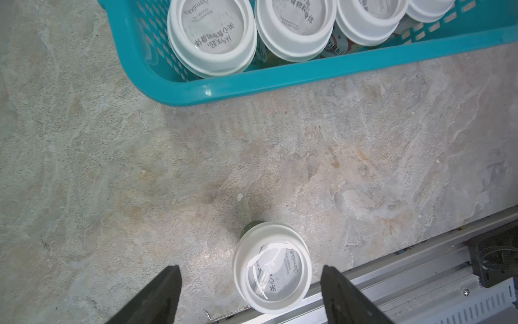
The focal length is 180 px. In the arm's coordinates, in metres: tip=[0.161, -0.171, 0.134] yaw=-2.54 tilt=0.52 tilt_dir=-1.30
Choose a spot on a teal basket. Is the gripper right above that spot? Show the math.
Teal basket: at (308, 76)
Going straight down, the gripper lands at: (233, 217)
Gap right in the image ≈ 0.043 m
Gap up in the image ≈ 0.111 m
Image right, in the arm's axes = (cos(yaw), sin(yaw)) = (cos(-2.54), sin(-2.54)) = (-0.824, -0.566)
Image up, in the arm's axes = (-sin(yaw), cos(yaw)) = (0.566, -0.824)
Move = gap right × image right + gap up × image up = 0.043 × (-0.824, -0.566) + 0.111 × (0.566, -0.824) = (0.027, -0.116) m
Goal = tip + move = (0.161, -0.171) + (0.027, -0.116) = (0.188, -0.287) m
Distance to move = √(0.027² + (-0.116)²) = 0.119 m
Lined up (within 0.02 m)? 0.119 ≥ 0.02, so no
